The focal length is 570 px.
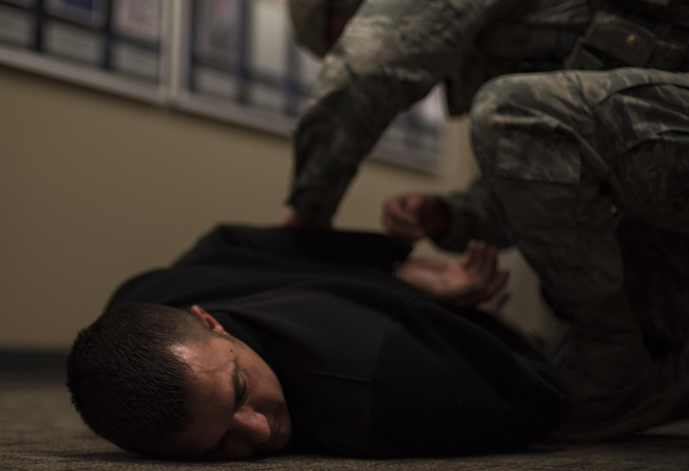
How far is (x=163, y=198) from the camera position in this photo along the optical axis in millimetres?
1898

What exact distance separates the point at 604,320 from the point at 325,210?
483 millimetres

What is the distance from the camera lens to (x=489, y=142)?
0.78 meters

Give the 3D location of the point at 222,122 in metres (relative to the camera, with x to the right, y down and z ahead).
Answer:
(-0.43, -0.40, 2.03)

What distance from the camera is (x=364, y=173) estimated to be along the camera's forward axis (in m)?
2.43

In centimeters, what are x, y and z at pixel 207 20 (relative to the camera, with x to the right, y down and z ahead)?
(-47, -74, 199)

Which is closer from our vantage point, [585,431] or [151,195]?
[585,431]

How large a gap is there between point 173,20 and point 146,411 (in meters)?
1.59

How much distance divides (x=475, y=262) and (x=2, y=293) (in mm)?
1334

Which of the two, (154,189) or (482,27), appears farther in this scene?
(154,189)

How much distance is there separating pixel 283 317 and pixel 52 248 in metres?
1.17

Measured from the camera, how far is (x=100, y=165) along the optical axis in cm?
178

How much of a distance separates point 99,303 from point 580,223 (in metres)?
1.49

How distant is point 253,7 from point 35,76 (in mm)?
823

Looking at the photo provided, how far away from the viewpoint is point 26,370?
1.62 m

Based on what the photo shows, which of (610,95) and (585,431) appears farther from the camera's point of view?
(585,431)

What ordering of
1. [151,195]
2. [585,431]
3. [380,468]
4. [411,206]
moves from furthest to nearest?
[151,195] > [411,206] > [585,431] > [380,468]

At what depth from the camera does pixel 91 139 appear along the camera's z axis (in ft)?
5.79

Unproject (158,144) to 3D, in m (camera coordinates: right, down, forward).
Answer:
(-0.61, -0.30, 1.89)

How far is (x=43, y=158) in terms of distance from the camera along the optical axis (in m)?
1.68

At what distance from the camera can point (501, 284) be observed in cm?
94

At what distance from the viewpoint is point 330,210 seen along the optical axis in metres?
1.03

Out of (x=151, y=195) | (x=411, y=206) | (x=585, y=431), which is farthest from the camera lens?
(x=151, y=195)
